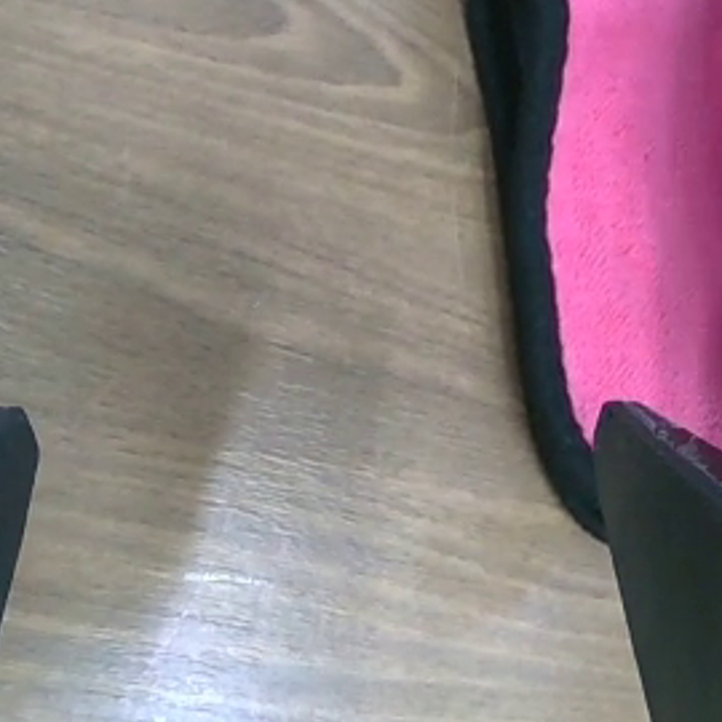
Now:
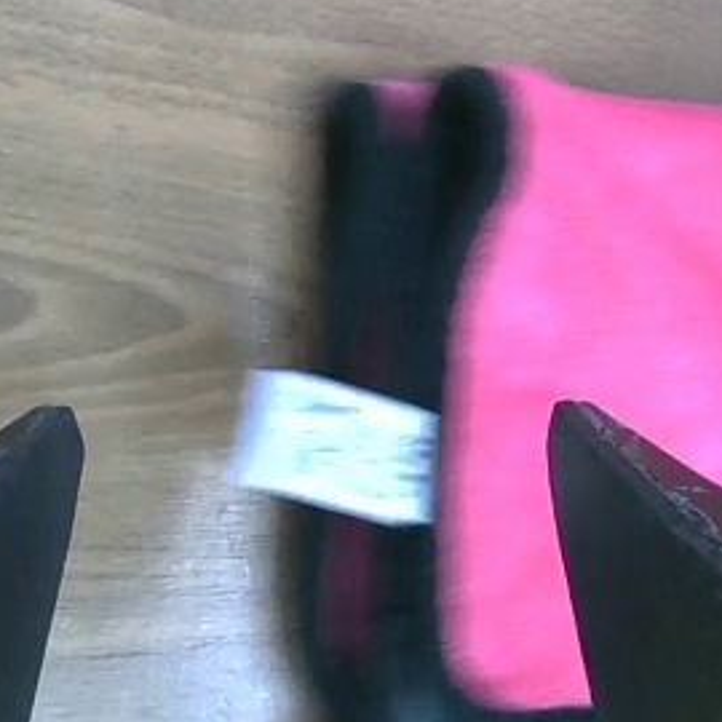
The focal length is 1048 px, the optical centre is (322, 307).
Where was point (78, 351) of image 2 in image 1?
[313, 75]
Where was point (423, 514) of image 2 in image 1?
moved
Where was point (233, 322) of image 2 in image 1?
[437, 97]
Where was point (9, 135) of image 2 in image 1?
out of view
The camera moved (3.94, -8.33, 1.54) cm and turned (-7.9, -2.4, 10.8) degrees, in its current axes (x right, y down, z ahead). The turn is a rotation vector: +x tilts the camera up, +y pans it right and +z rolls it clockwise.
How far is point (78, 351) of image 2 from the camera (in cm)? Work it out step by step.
In image 1: (313, 75)
Lens distortion: small
Without the rotation = (313, 75) rotated by (7.9, 2.4, -10.8) degrees = (298, -79)
Shift in y = -79 - 351 = -430 px
Pixels from centre = -79 - 307 = -386 px
Depth = (focal length × move down - pixels from centre × move ahead) / shift = (1048 × (-8.33) - (-386) × 1.54) / (-430) = (-8729.84 - (-594.44)) / (-430) = -8135.4 / (-430) = 18.9 cm
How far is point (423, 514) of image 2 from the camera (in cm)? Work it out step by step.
In image 1: it moved, so can't triangulate
Depth by eye ≈ 21.4 cm
